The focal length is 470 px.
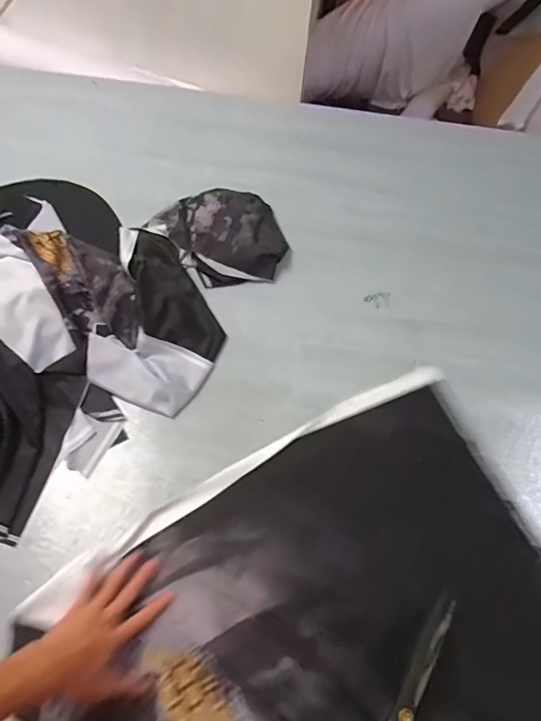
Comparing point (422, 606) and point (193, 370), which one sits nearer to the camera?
point (422, 606)

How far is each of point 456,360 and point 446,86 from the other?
2047mm

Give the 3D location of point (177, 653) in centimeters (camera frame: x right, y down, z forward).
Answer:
(-11.8, 37.1, 58.8)

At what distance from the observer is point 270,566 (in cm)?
64.3

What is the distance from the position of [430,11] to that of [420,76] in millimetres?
260

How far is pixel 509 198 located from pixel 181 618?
3.448 feet

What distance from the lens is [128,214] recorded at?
0.89m

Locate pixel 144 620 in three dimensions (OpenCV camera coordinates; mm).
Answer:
(-161, 332, 595)

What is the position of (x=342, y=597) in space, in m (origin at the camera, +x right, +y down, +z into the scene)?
(0.099, 0.325, 0.638)

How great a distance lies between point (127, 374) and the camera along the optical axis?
744 millimetres

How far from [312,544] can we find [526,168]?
3.127ft

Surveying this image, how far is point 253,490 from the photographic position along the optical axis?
0.68 metres

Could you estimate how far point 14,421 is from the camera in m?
0.70

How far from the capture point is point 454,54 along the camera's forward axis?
2.01m

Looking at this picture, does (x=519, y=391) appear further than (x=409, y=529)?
Yes

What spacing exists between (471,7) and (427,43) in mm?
190

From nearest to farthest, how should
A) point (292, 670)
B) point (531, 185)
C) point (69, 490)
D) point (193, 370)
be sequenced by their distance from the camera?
point (292, 670) < point (69, 490) < point (193, 370) < point (531, 185)

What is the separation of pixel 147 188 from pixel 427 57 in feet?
5.73

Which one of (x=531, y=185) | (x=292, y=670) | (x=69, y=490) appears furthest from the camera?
(x=531, y=185)

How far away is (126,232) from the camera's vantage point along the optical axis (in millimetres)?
877

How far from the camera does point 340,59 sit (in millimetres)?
2023

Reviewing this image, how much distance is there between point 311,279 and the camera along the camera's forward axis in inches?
34.79

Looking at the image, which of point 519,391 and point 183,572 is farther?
point 519,391
